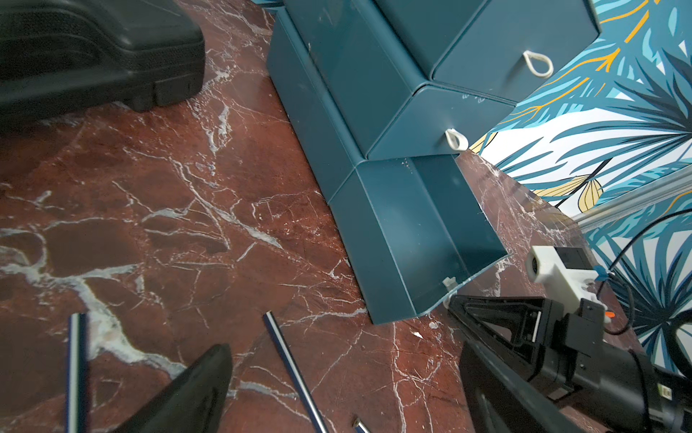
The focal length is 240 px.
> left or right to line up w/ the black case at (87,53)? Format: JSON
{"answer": "left"}
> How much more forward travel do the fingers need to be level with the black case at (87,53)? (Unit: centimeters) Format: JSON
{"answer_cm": 14.5}
